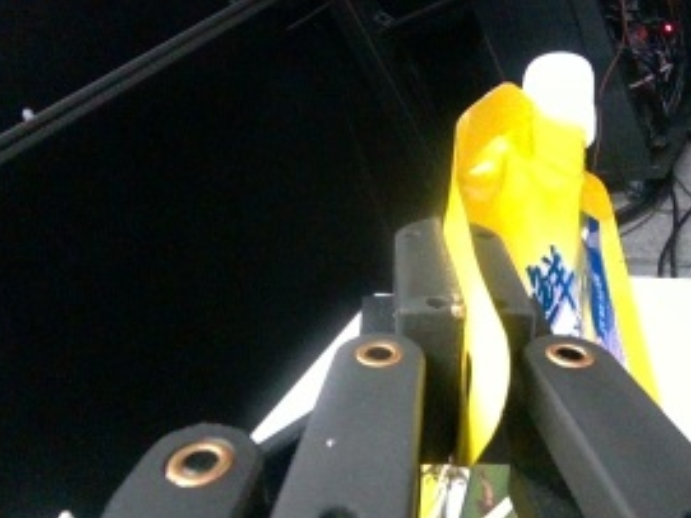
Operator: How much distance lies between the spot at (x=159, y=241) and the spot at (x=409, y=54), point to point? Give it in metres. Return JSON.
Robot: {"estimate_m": 0.744}
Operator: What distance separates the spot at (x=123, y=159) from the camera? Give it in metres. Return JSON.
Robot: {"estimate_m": 1.068}
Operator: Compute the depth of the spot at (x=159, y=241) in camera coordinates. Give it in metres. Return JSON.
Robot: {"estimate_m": 1.119}
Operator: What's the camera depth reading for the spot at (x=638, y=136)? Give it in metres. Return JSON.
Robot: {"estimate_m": 1.538}
